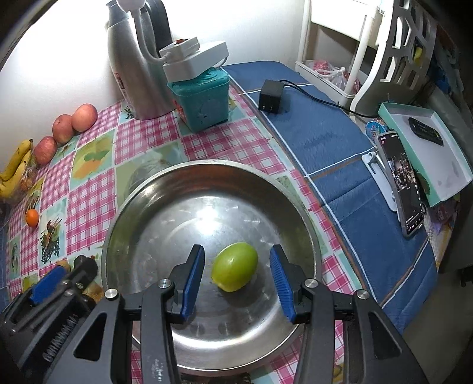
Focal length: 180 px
**Question:** Jaw opening for the green fruit?
**Answer:** around 1.9 inches

